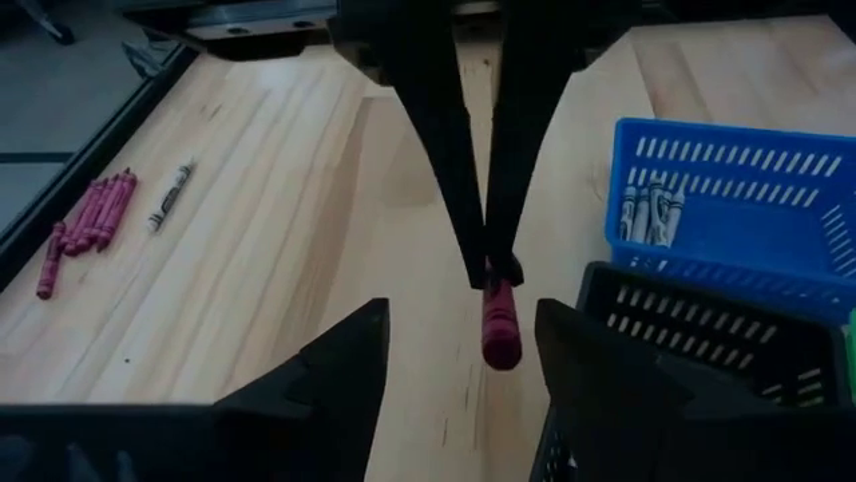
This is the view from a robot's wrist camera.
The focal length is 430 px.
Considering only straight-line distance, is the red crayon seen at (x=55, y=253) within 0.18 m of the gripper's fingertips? Nope
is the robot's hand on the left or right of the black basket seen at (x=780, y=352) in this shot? Left
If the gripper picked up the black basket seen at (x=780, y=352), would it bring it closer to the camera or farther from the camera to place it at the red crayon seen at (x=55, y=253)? Farther
